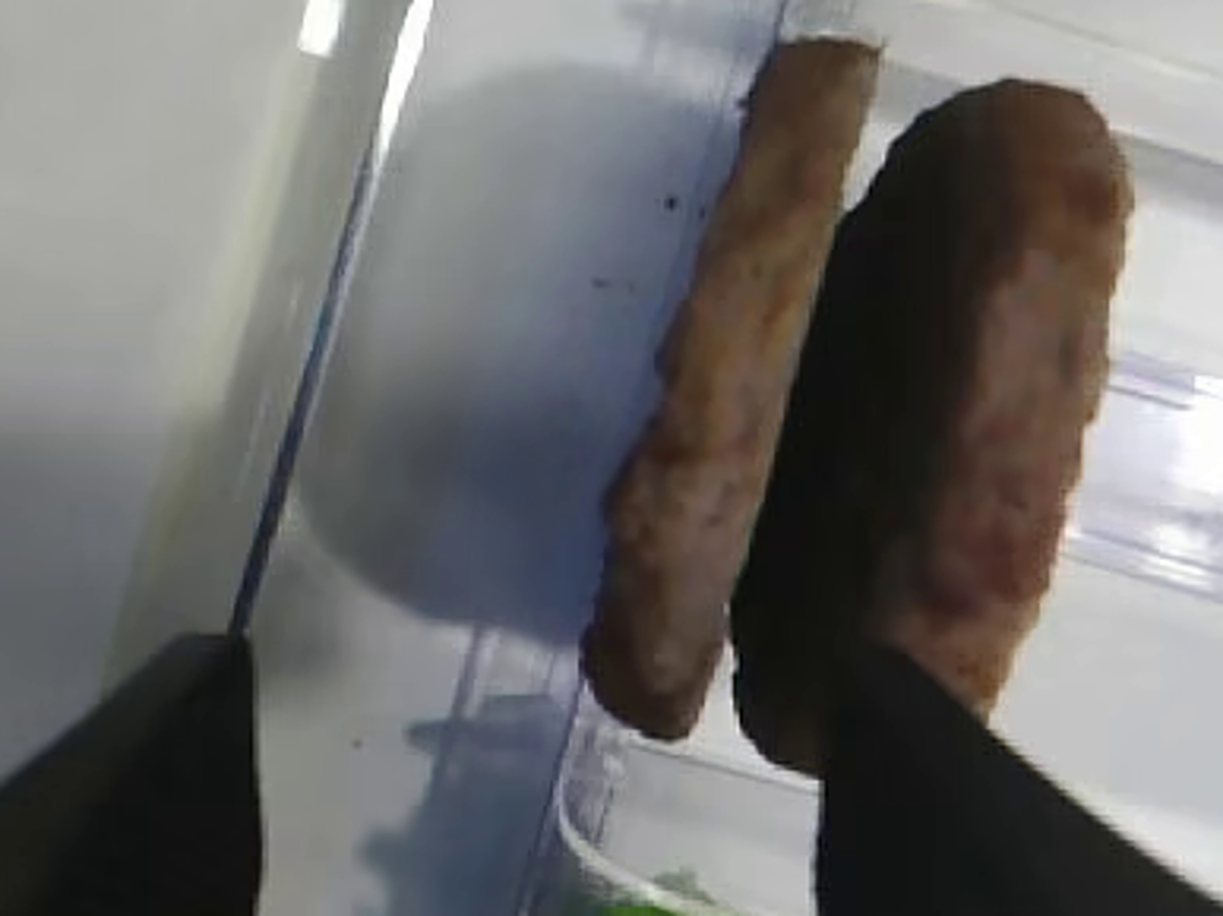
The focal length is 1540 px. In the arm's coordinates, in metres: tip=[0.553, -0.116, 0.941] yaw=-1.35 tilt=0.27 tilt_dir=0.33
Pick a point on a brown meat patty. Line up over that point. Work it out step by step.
Brown meat patty: at (684, 497)
Where the gripper would land: (576, 469)
Error right in the picture ≈ 0.013 m
Error up in the picture ≈ 0.011 m
Picture right, in the arm's axes = (cos(yaw), sin(yaw)) = (cos(-1.35), sin(-1.35)) = (0.219, -0.976)
Picture up, in the arm's axes = (-sin(yaw), cos(yaw)) = (0.976, 0.219)
Move = error right × picture right + error up × picture up = 0.013 × (0.219, -0.976) + 0.011 × (0.976, 0.219) = (0.014, -0.010) m
New position = tip + move = (0.553, -0.116) + (0.014, -0.010) = (0.567, -0.126) m
Distance to move = √(0.014² + (-0.010)²) = 0.017 m
Lined up before the move (within 0.02 m)? 0.017 < 0.02, so yes
